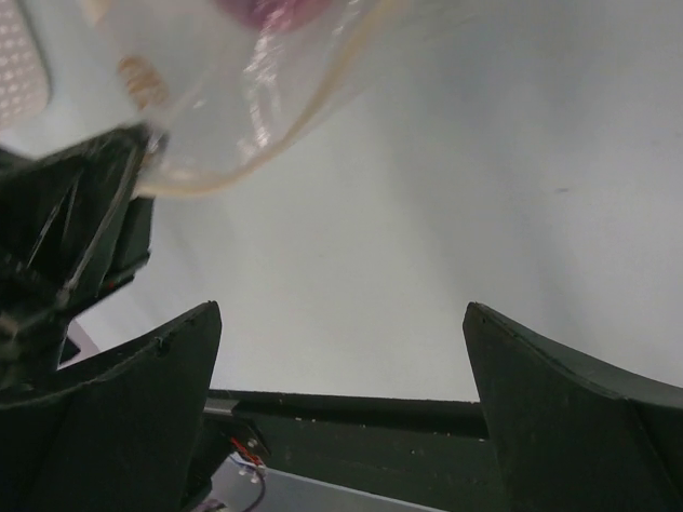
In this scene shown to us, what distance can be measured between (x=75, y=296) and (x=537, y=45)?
0.259 metres

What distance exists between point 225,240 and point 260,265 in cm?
4.5

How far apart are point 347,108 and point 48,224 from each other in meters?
0.184

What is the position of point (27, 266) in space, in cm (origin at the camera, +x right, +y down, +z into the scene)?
(-15.1, 0.5, 20.1)

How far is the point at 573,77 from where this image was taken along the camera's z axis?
0.208 m

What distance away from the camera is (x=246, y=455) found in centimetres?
65.0

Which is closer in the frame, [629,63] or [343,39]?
[629,63]

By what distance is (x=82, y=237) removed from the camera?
0.198 meters

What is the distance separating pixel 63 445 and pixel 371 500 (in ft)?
1.828

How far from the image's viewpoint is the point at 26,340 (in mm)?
230

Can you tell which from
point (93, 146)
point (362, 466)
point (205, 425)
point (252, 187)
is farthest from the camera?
point (205, 425)

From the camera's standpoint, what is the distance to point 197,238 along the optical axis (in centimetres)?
44.4

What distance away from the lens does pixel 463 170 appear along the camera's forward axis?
0.261 meters

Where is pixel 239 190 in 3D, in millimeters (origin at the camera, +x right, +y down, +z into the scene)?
(-91, -59, 375)

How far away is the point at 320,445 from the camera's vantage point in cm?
53.2

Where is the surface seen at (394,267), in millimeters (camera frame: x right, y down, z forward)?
(40, 8, 328)

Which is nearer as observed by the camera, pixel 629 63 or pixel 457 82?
pixel 629 63

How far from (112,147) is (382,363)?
0.289 m

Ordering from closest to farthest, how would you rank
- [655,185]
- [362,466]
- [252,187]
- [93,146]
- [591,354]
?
[93,146], [655,185], [591,354], [252,187], [362,466]

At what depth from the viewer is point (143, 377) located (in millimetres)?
93

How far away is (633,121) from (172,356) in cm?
22.9

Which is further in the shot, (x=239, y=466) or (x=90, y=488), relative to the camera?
(x=239, y=466)

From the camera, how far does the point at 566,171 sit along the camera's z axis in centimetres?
23.1
